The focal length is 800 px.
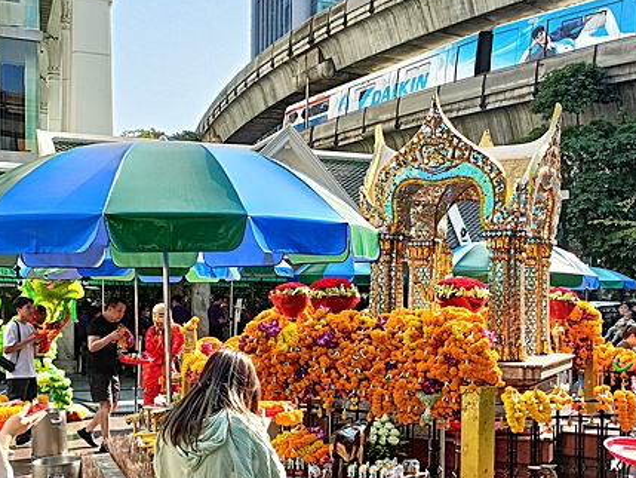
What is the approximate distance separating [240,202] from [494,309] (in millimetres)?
4669

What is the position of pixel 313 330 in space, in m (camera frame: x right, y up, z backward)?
(-0.03, -0.65, -5.61)

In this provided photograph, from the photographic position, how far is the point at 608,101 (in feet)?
81.1

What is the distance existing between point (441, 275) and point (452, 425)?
4.12 metres

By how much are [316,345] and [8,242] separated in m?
2.28

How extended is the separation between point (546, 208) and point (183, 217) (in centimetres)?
559

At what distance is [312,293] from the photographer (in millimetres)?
6346

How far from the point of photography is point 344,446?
5191 millimetres

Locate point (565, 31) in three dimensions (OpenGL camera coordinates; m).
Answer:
(7.69, 6.37, -25.50)

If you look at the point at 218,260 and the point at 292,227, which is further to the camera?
the point at 218,260

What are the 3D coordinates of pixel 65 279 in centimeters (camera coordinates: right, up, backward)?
(-269, -44, -859)

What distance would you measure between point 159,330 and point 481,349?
5.27 meters

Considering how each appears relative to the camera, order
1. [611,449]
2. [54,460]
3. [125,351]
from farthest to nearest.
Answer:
[125,351]
[54,460]
[611,449]

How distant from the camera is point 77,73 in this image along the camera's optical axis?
23810 millimetres

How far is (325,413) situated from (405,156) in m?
3.39

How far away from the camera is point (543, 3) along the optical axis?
26.1 metres

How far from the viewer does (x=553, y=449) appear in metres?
7.14

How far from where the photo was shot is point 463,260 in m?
12.3

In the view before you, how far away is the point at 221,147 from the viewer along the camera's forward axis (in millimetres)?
4990

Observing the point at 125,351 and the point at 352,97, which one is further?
the point at 352,97

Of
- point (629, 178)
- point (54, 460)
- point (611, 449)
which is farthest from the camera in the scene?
point (629, 178)

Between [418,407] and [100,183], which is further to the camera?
[418,407]

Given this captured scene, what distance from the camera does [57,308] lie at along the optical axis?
8.39 metres
